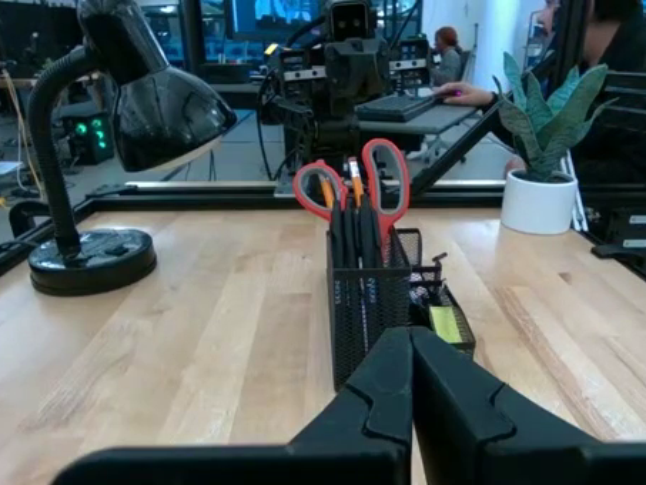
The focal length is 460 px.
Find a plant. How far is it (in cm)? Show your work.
Pixel: (549, 123)
Opposite edges: (501, 114), (590, 126)
Span in pixels = √((590 − 501)² + (126 − 114)²) = 90 px
True span ≈ 11.7 cm
Distance = focal length × true span / span in pixels = 460 × 11.7 / 90 = 59.8 cm
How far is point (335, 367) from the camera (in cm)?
33.1
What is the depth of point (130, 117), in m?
0.45
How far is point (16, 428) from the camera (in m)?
0.31
